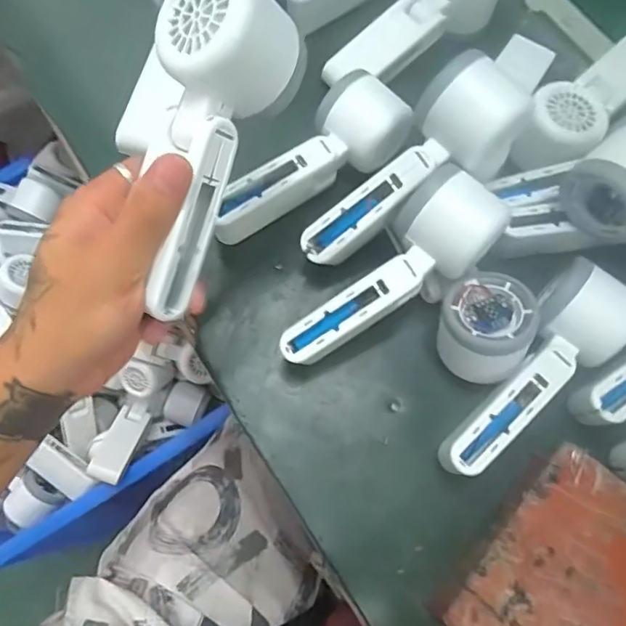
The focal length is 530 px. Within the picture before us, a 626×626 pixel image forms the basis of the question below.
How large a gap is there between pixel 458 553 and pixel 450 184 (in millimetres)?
231

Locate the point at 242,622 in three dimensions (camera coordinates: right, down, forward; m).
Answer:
(-0.062, 0.272, 0.468)

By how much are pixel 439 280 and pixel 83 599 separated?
39.0 cm

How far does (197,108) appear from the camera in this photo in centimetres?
25.6

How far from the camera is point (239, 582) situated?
48.3 centimetres

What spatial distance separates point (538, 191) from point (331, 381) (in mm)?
199

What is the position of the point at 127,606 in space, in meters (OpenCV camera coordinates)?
(-0.157, 0.248, 0.449)

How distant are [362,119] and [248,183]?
3.70 inches

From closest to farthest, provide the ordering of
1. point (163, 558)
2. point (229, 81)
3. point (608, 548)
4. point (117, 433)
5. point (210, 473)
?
point (229, 81) → point (608, 548) → point (163, 558) → point (210, 473) → point (117, 433)

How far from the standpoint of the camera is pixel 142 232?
250mm

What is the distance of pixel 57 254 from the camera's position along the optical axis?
250 millimetres

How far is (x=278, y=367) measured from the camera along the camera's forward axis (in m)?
0.376

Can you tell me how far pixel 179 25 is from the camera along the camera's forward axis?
247mm

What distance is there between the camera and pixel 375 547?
1.122 ft

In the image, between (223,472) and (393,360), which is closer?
(393,360)

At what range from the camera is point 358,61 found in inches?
16.76

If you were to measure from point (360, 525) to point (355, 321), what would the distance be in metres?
0.133

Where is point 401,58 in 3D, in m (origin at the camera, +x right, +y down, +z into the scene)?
(0.071, -0.205, 0.429)

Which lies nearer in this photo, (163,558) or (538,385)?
(538,385)

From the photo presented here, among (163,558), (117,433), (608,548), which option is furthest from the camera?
(117,433)

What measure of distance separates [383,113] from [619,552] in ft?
1.028

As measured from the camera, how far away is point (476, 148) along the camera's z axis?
0.327 m
